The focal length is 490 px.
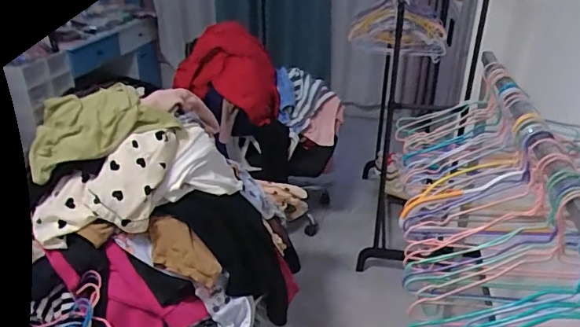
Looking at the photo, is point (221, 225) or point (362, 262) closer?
point (221, 225)

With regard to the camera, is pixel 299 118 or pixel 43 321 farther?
pixel 299 118

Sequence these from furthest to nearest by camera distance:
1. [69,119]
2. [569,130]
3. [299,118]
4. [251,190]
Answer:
[299,118] > [251,190] > [69,119] > [569,130]

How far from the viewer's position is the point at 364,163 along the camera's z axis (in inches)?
112.08

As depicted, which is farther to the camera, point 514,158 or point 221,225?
point 221,225

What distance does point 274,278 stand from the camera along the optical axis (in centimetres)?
130.9

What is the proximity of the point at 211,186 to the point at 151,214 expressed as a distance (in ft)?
0.562

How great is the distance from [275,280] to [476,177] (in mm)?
625

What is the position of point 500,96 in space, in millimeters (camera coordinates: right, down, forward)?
(437, -140, 1010)

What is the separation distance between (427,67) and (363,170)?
0.976 metres

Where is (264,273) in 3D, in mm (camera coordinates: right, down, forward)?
(-68, 295, 1299)

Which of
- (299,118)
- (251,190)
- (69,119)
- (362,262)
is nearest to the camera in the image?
(69,119)

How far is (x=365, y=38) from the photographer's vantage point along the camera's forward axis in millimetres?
2143

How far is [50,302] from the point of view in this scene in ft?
3.972

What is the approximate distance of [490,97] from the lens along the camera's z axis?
1113mm

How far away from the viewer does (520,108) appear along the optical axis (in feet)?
3.044

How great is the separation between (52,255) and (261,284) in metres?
0.524

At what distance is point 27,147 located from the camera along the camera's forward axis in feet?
4.201

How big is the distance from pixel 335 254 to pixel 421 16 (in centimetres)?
120.9

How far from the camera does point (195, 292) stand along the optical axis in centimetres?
120.6

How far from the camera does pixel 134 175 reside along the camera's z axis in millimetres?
1191

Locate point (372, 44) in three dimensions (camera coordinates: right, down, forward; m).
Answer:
(0.364, -0.522, 2.131)

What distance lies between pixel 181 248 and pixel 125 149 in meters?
0.283
